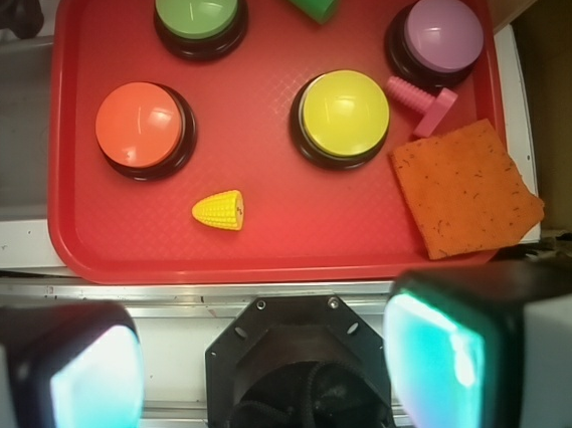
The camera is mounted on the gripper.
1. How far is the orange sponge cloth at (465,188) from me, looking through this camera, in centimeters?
30.1 centimeters
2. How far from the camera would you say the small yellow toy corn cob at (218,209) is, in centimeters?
27.3 centimeters
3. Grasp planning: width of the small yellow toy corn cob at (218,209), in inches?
1.2 inches
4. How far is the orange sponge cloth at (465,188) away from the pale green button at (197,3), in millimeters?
294 millimeters
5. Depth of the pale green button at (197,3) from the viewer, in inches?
11.1 inches
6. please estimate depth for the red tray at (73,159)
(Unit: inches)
11.8 inches
